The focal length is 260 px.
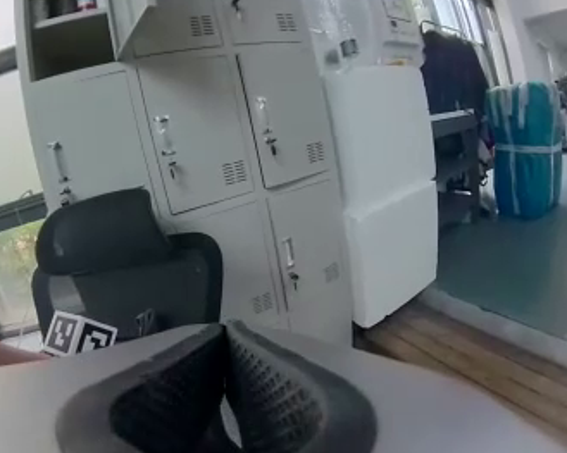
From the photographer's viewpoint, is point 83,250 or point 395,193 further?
point 395,193

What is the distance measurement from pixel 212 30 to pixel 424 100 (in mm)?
940

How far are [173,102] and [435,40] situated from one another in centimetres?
224.3

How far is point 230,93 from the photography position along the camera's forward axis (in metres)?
0.68

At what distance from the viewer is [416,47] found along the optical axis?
5.614 ft

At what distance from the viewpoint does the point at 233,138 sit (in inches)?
28.24

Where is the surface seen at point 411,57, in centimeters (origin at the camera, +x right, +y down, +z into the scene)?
(100.8, -120.7, 168.9)

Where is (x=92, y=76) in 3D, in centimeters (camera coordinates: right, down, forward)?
(-47.8, -38.5, 48.4)

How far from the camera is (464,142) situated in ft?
6.16

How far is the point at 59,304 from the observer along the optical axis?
1.665ft

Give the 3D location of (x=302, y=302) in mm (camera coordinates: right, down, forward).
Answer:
(74, 281, 980)

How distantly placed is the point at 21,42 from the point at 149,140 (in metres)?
0.48

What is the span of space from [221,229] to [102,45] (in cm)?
75.9

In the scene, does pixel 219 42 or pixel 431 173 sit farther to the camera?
pixel 431 173

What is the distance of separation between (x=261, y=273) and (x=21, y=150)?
4.629 feet

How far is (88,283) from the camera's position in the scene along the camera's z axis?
1.700ft

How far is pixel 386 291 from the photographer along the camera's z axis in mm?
1130

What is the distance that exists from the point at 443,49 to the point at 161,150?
2.34 m

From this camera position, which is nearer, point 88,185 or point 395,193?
point 88,185

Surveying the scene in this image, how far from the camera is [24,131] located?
89.9cm

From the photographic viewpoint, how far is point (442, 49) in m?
1.75
